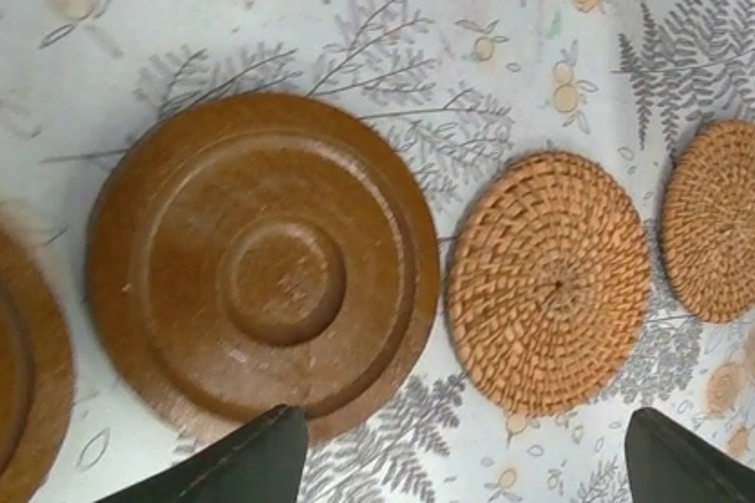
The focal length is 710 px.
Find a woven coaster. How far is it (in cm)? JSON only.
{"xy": [551, 281], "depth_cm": 28.3}
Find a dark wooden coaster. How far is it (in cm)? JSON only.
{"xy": [265, 263], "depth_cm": 21.3}
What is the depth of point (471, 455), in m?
0.28
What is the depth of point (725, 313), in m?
0.35
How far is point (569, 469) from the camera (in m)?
0.31
